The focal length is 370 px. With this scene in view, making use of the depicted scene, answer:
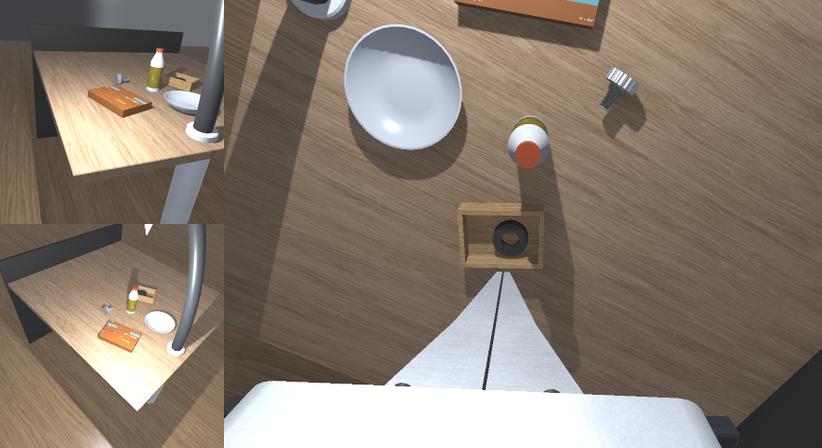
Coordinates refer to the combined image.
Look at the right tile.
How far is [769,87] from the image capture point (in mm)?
558

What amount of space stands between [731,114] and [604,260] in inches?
12.13

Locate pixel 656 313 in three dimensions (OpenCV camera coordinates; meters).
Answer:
(0.259, 0.174, 0.716)

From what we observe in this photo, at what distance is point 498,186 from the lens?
2.067ft

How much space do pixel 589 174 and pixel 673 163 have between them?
0.443 ft

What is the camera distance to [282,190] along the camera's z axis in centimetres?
64.5

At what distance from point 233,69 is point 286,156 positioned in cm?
85.6

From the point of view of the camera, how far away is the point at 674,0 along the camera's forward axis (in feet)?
1.704

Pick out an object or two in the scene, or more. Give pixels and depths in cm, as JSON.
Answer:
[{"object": "tray", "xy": [484, 230], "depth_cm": 65.8}, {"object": "bowl", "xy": [402, 87], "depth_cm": 57.0}, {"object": "bottle", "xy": [528, 142], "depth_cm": 43.0}, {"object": "bolt", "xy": [617, 86], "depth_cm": 53.3}]

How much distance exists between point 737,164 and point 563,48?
0.335m

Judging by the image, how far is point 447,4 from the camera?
530 millimetres

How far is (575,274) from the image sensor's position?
2.262 ft

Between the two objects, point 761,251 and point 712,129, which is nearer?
point 712,129

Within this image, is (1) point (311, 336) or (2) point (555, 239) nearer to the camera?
(2) point (555, 239)

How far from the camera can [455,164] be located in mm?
618

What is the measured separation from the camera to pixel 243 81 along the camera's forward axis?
0.579 metres

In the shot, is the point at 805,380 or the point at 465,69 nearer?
the point at 465,69

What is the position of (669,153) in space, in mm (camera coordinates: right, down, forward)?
(236, -114, 600)
